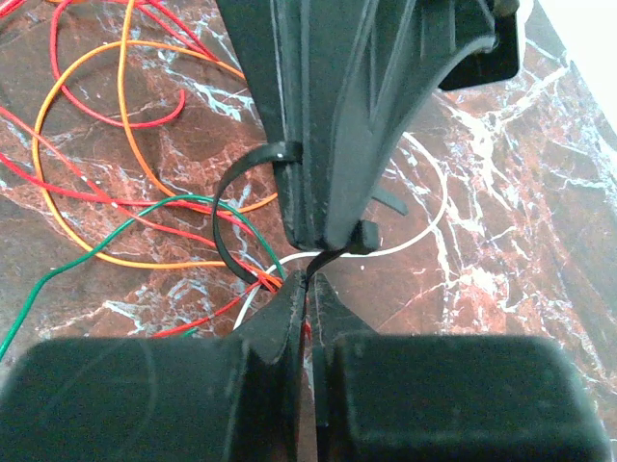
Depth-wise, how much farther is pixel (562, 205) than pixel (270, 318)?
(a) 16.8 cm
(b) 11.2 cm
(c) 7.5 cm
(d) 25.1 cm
d

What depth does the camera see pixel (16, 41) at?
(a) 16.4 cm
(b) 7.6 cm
a

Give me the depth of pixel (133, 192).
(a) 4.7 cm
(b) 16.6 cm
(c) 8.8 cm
b

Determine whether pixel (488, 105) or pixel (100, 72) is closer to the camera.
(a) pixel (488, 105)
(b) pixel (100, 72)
b

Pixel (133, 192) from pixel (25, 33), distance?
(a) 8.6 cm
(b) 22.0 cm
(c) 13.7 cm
a

